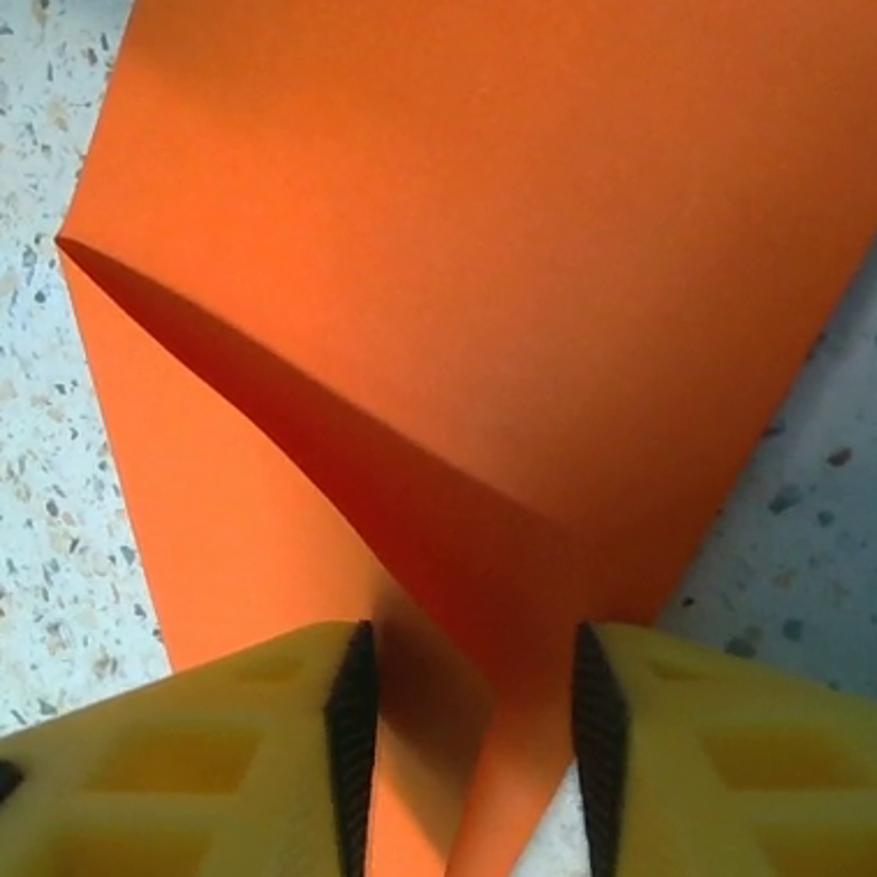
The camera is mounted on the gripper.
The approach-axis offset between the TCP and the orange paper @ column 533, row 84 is 3.2 cm.
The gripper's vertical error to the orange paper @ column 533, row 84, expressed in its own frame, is 5.3 cm up.
